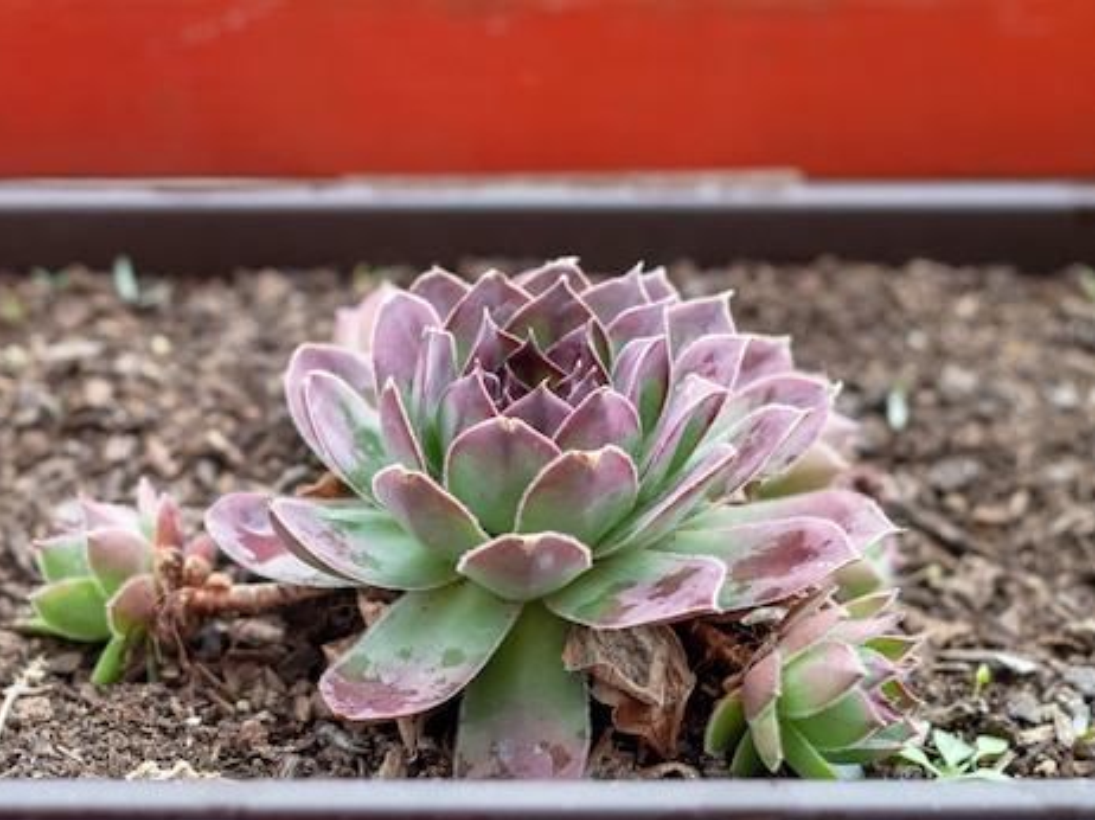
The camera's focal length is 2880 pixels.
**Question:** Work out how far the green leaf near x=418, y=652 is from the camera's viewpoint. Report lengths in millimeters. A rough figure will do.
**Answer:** 410mm

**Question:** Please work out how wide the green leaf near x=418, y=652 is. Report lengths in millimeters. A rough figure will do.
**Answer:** 16mm

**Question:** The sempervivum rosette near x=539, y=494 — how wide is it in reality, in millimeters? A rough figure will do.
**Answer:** 87mm

